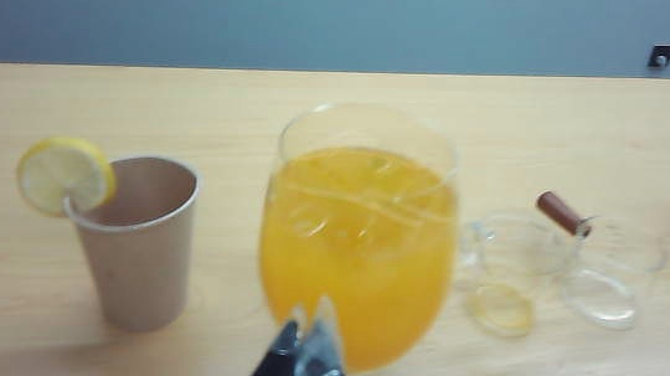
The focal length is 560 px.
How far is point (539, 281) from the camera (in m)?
0.44
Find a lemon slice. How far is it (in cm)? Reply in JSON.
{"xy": [65, 175], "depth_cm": 33.0}
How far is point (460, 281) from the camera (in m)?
0.43
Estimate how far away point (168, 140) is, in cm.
56.6
